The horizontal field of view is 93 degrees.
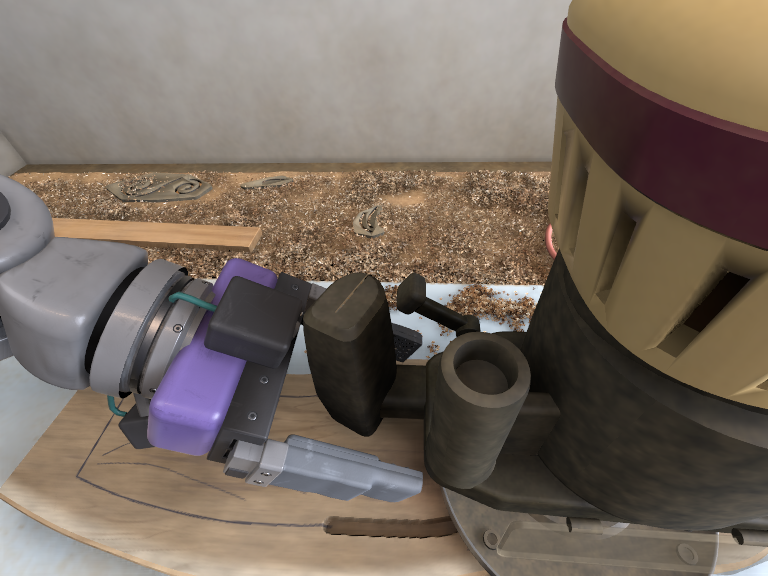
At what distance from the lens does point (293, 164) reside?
2.242m

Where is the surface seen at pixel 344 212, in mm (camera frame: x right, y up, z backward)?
(-58, 111, -536)

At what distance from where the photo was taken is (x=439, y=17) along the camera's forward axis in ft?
5.506

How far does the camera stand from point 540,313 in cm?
15.7

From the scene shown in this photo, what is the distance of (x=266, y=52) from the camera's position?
183.0cm

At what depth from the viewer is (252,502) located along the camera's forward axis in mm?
240

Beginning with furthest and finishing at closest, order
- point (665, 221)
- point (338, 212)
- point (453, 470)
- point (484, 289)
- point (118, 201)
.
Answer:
point (118, 201)
point (338, 212)
point (484, 289)
point (453, 470)
point (665, 221)

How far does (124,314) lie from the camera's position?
0.154m

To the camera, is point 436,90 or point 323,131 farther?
point 323,131

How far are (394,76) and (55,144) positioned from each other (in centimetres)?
214.7

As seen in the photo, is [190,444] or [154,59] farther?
[154,59]

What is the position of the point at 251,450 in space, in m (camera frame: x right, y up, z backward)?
(-0.059, -0.072, -0.162)

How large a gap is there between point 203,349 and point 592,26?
176mm

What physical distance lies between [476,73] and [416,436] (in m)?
2.011

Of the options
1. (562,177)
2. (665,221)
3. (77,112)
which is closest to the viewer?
(665,221)

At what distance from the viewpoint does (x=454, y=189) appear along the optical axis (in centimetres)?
57.0

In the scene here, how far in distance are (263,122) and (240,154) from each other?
0.904 ft

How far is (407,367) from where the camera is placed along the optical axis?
213mm

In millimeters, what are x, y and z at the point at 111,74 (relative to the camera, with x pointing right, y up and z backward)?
(-1458, 1142, -1957)

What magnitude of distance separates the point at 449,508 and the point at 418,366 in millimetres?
93

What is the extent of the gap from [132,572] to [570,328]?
309mm

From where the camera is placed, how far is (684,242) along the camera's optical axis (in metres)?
0.065

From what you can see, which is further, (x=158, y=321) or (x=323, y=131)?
(x=323, y=131)
